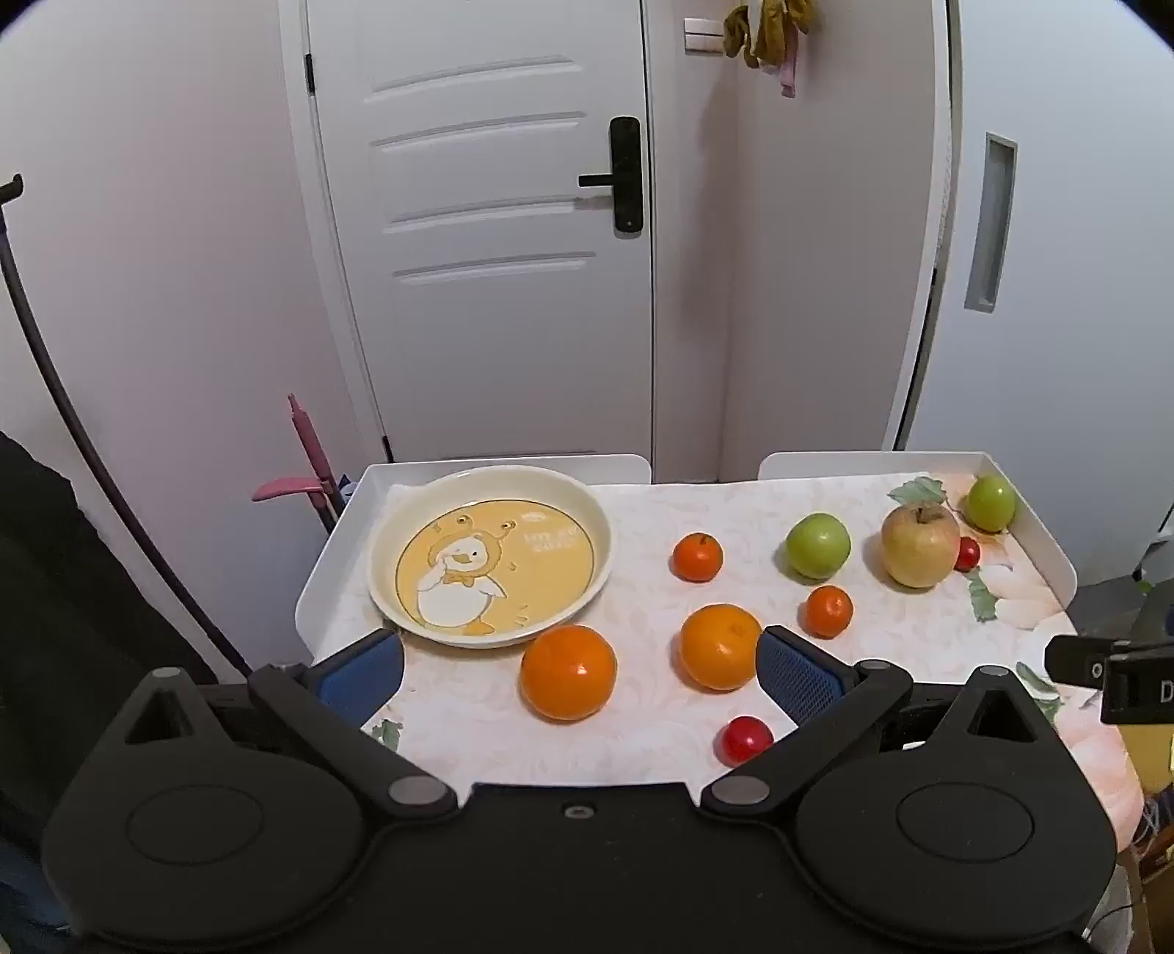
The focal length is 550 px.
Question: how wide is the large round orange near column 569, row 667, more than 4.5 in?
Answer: No

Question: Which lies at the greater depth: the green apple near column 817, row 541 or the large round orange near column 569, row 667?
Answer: The green apple is the farther one.

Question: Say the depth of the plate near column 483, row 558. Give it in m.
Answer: It's 0.448 m away.

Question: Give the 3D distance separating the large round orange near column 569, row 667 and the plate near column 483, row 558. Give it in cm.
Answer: roughly 15.9 cm

